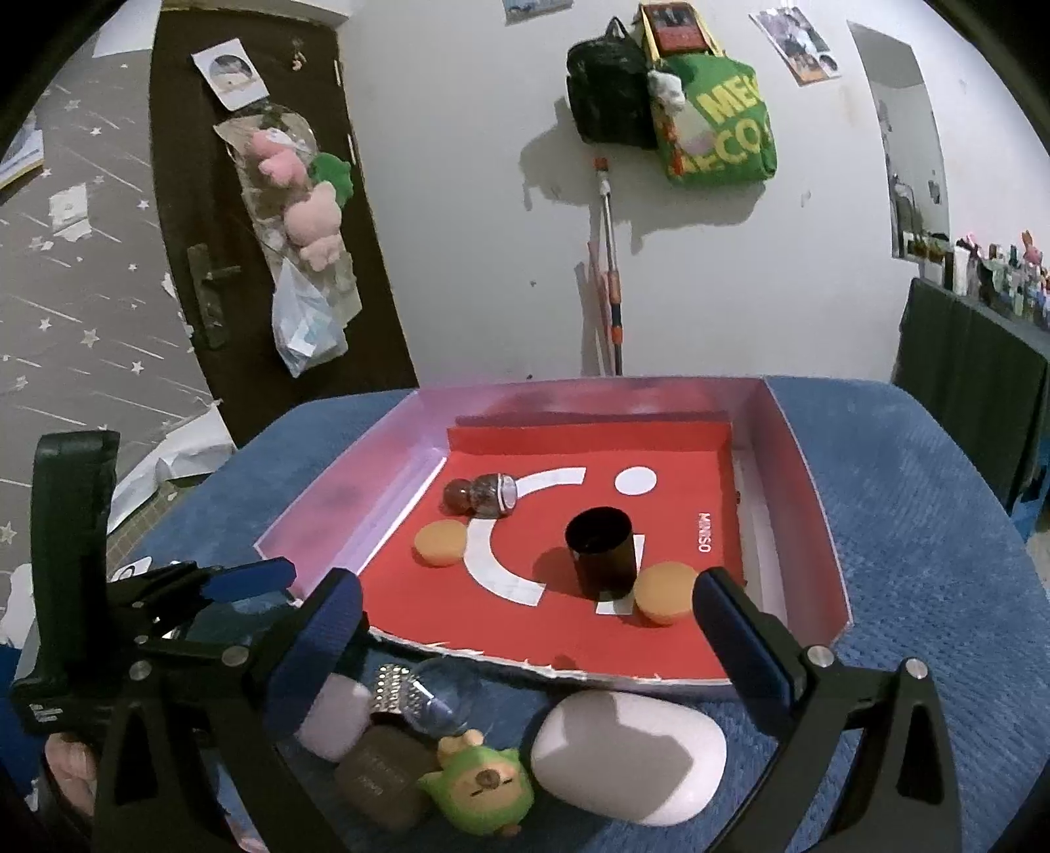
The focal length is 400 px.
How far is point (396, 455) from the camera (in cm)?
35.5
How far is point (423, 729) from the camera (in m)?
0.163
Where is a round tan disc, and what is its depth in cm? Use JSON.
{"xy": [661, 588], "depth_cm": 19.6}
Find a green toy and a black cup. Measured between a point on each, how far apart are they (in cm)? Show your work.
Green toy: pixel (326, 167), depth ≈ 82.1 cm
Black cup: pixel (599, 537), depth ≈ 22.2 cm
Offset in the image plane ≈ 105.8 cm
Depth offset = 82.1 - 22.2 = 59.9 cm
Straight-line distance = √(offset in the image plane² + depth offset²) = √(105.8² + 59.9²) = 121.6 cm
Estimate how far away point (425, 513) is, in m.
0.325
